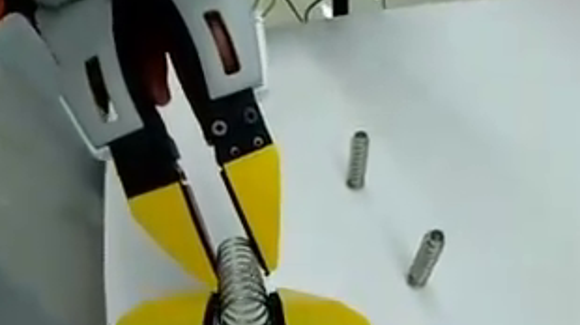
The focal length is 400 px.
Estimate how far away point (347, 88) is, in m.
0.47
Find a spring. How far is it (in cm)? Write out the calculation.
Location: (240, 273)
Edge pixels: (217, 290), (264, 286)
Span in pixels = √((264 - 217)² + (290 - 286)²) = 47 px
True span ≈ 1.5 cm
Distance = focal length × true span / span in pixels = 400 × 1.5 / 47 = 12.8 cm
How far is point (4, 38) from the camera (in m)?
0.36
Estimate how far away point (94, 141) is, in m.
0.14
